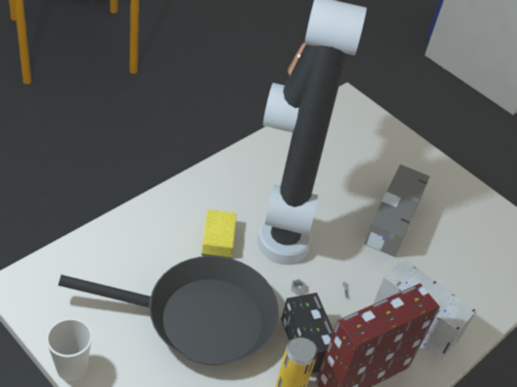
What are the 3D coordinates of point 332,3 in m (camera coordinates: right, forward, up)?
(0.125, 1.360, 0.322)

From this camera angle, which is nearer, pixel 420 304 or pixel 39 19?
pixel 420 304

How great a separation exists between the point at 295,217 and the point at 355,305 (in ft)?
0.70

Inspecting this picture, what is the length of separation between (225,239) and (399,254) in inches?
14.66

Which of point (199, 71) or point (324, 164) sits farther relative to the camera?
point (199, 71)

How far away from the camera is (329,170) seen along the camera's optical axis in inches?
71.96

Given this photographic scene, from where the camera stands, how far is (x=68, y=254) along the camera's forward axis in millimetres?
1574

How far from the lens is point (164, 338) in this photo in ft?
4.71

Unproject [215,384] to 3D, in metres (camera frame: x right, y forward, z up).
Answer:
(-0.077, 1.422, -0.340)

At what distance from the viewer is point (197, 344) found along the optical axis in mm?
1468

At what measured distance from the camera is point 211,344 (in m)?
1.47

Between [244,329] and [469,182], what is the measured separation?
0.69m

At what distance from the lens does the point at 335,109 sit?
1977mm

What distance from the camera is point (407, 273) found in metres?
1.52

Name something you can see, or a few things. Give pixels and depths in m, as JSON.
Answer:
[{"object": "cup", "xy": [69, 343], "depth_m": 1.398}]

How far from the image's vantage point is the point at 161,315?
1493mm

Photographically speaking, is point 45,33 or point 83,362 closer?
point 83,362

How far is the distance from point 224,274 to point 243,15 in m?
1.93
